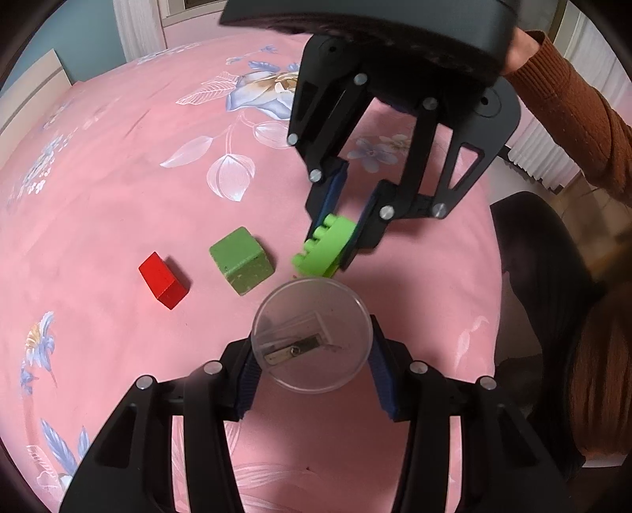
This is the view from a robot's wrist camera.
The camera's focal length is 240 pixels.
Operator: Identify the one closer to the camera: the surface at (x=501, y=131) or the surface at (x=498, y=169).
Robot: The surface at (x=501, y=131), by the look of it.
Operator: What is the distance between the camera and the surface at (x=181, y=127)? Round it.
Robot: Depth: 23 cm.
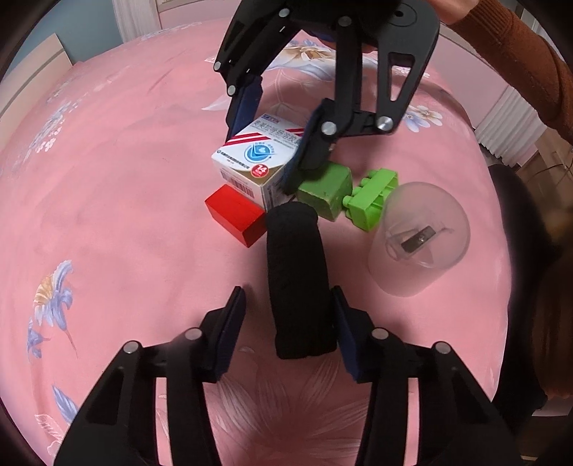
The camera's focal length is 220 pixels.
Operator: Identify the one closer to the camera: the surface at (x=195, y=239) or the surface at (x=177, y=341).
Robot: The surface at (x=177, y=341), by the look of it.
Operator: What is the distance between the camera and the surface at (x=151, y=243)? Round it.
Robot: Depth: 14 cm.
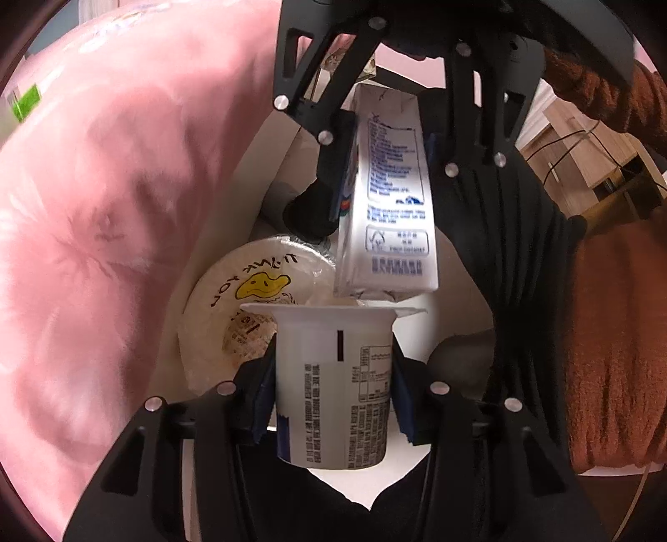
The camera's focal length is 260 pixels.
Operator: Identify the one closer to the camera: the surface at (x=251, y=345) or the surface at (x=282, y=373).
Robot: The surface at (x=282, y=373), by the look of it.
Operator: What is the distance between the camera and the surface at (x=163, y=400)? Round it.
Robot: Depth: 6 cm.
